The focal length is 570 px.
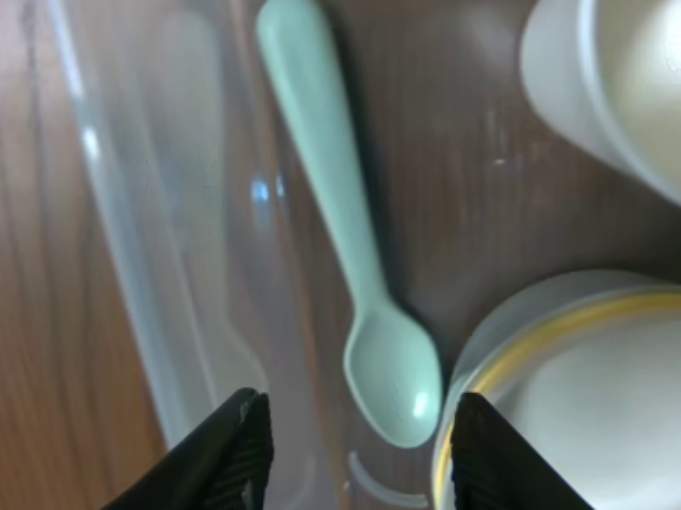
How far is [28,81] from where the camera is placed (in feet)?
0.634

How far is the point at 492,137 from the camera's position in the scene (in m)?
0.191

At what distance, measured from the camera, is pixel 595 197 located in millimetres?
196

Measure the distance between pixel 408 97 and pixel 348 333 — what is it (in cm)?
8.9

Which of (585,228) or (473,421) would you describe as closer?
(473,421)

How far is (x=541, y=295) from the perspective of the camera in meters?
0.197

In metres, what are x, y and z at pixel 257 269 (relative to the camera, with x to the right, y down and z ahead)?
(-0.030, 0.005, 0.210)

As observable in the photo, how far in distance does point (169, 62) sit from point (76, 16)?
3.3 cm

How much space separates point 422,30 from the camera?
0.182 meters

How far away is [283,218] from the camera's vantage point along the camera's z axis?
0.204 meters

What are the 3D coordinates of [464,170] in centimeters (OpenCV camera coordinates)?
(4.3, -2.9, 19.5)

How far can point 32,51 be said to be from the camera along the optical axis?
7.48 inches

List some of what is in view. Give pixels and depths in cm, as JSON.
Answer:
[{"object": "mint-green spoon", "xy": [344, 216], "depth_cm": 19.4}]

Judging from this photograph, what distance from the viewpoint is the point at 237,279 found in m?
0.212

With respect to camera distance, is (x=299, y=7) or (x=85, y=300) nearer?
(x=299, y=7)

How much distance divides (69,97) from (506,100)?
0.487ft

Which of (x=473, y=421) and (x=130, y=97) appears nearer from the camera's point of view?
(x=473, y=421)

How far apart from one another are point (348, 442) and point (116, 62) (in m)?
0.166
